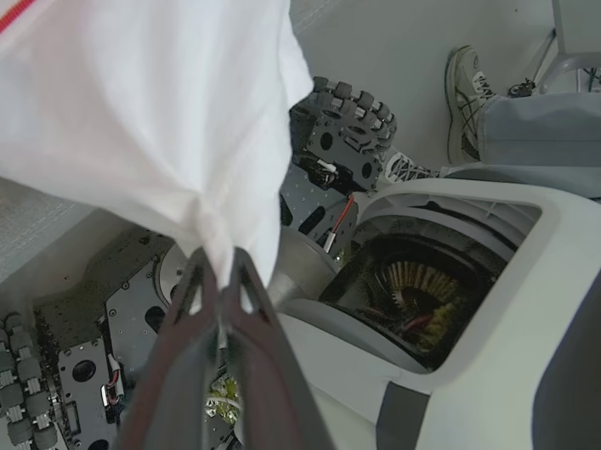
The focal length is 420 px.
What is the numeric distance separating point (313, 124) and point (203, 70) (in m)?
0.44

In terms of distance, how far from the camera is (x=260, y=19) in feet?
0.42

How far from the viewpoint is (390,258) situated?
35.3 cm

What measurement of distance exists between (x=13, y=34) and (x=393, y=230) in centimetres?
28.8

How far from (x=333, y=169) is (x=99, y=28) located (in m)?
0.51

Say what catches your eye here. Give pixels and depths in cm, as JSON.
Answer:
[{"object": "white sleeve", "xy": [130, 99], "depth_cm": 11.1}]

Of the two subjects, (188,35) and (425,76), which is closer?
(188,35)

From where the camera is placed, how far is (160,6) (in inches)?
4.53

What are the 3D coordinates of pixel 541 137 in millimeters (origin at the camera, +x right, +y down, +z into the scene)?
(478, -178, 909)

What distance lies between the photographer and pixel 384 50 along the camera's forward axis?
0.84 meters

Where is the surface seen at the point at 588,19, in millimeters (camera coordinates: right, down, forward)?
(746, -538, 1161)

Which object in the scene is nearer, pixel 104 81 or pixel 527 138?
pixel 104 81

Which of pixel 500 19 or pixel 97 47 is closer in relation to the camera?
pixel 97 47

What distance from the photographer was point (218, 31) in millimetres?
123

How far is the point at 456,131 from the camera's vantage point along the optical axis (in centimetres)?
108.1

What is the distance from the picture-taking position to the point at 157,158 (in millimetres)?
110

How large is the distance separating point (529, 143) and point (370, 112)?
0.51 meters

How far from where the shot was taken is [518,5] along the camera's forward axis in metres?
1.19
